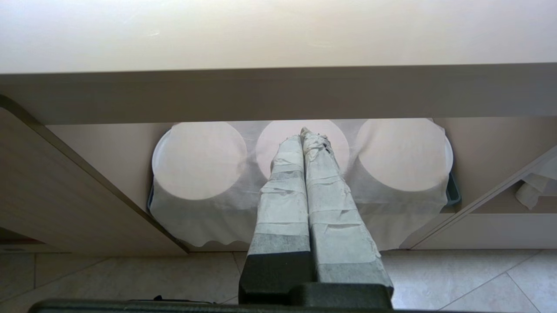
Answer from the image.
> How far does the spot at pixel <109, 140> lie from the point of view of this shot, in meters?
0.554 m
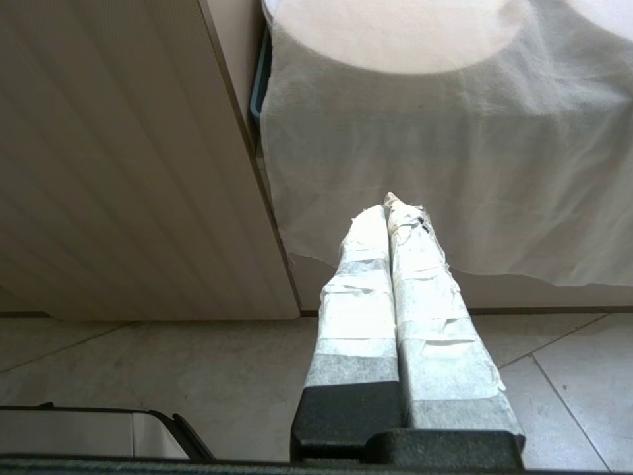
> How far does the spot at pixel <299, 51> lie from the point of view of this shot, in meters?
0.346 m
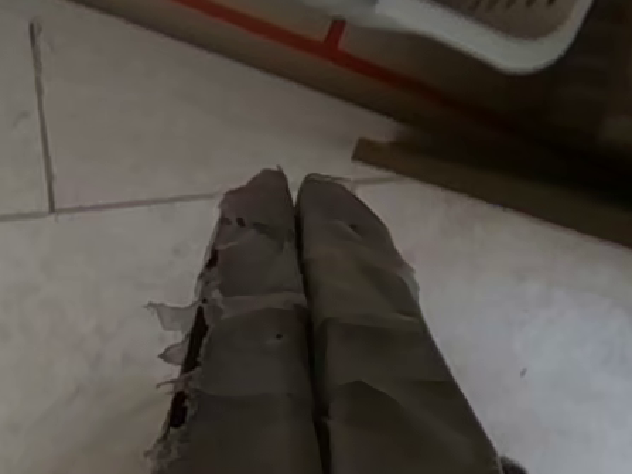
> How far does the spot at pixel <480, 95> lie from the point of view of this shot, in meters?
0.627 m
